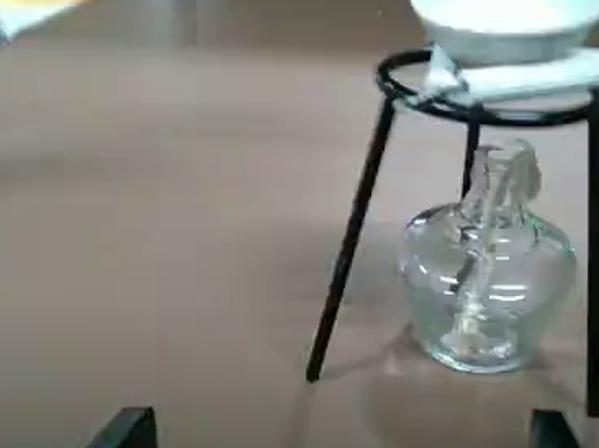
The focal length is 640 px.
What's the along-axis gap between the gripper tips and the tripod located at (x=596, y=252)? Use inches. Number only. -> 3.9
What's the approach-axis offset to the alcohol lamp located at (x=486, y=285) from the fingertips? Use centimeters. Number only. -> 10.6
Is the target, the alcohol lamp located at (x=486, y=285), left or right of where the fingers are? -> right
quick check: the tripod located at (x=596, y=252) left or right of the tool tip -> right
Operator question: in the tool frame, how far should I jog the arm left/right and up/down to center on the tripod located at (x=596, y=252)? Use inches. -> right: 3.6, then up: 0.9
